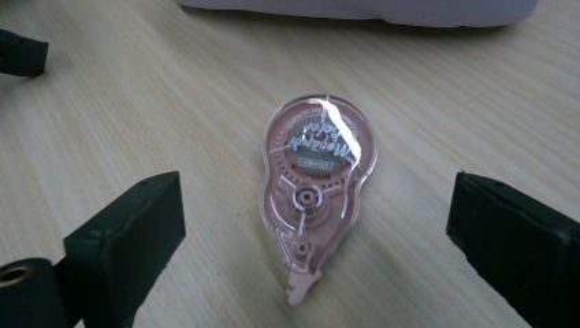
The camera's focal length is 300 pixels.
As the crow flies, the surface at [192, 202] to the surface at [394, 231] is 92 mm.
Going straight from the surface at [103, 26] to the surface at [385, 90] covers 186 mm.
The z-distance from the camera to the surface at [81, 59] is 184 mm.
In camera coordinates, the surface at [261, 254] has a depth of 127 mm.
The surface at [385, 90] is at a depth of 162 mm.
The surface at [394, 231] sits 129 mm from the camera.
Measured from the camera, the surface at [192, 202] is 139 mm away.
Along the camera's viewing axis, the surface at [103, 26] is 196 mm out.
